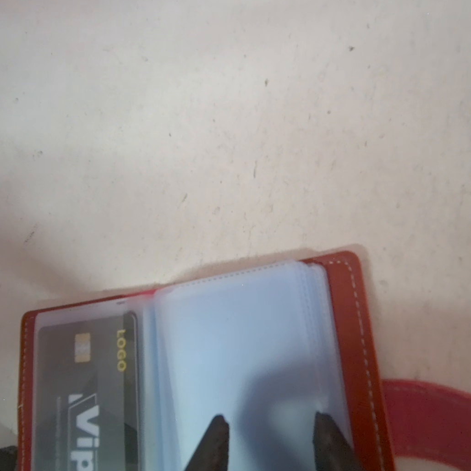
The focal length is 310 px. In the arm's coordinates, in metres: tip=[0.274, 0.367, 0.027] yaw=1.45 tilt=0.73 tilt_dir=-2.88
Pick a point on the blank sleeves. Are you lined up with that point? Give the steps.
Blank sleeves: at (240, 344)
Spot straight below the gripper: (281, 423)
Offset right in the image ≈ -0.015 m
Offset up in the image ≈ 0.023 m
Image right, in the arm's axes = (cos(yaw), sin(yaw)) = (cos(1.45), sin(1.45)) = (0.121, 0.993)
Image up, in the arm's axes = (-sin(yaw), cos(yaw)) = (-0.993, 0.121)
Move = offset right × image right + offset up × image up = -0.015 × (0.121, 0.993) + 0.023 × (-0.993, 0.121) = (-0.025, -0.012) m
Target = tip + move = (0.274, 0.367) + (-0.025, -0.012) = (0.249, 0.355) m
Distance to move = √((-0.025)² + (-0.012)²) = 0.028 m
Lined up (within 0.02 m)? 0.028 ≥ 0.02, so no
